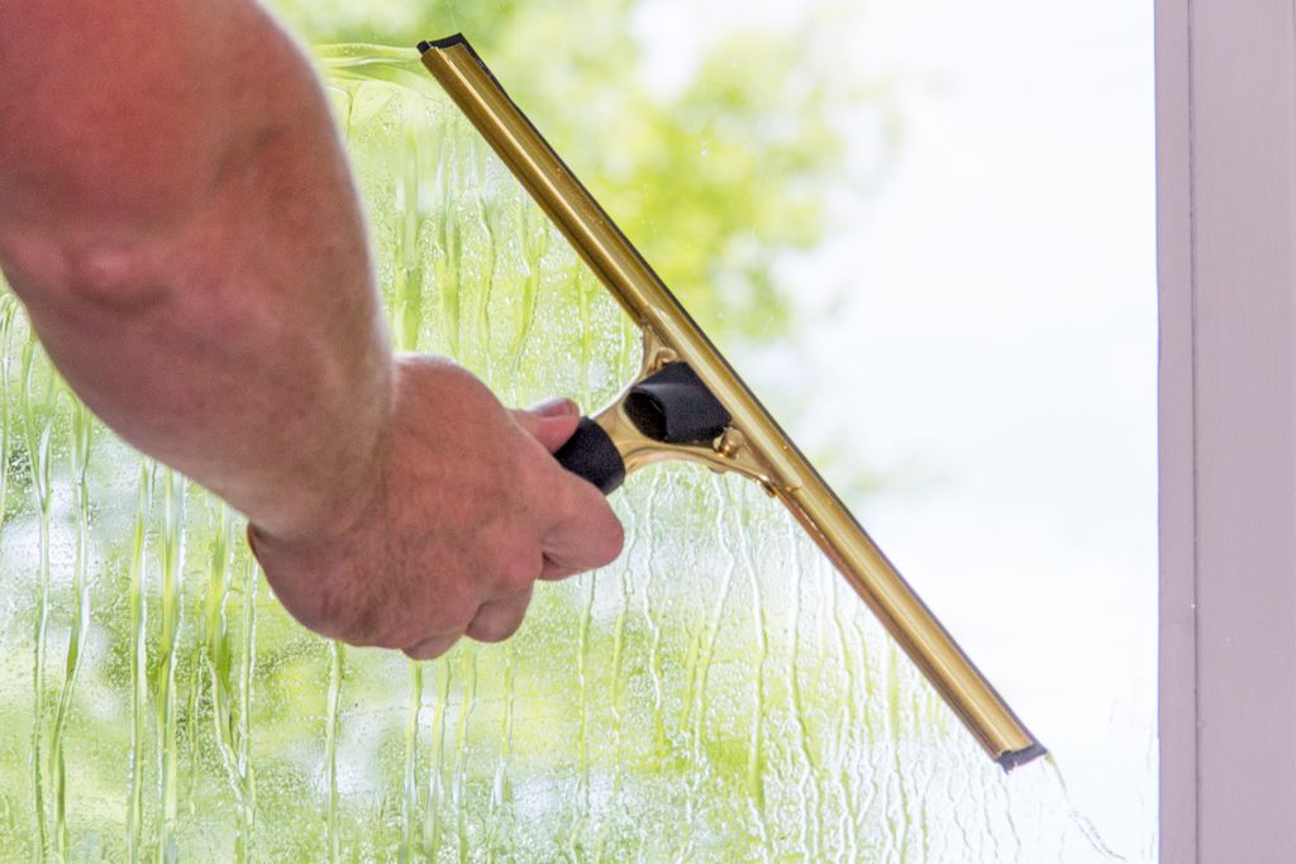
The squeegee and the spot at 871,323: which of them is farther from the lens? spot at 871,323
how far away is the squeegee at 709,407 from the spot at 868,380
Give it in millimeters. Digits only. 148
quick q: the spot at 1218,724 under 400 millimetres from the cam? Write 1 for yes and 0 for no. 0
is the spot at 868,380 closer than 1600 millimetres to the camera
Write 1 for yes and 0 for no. 1
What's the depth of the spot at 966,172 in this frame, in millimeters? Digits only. 931
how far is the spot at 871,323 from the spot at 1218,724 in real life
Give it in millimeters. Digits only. 217
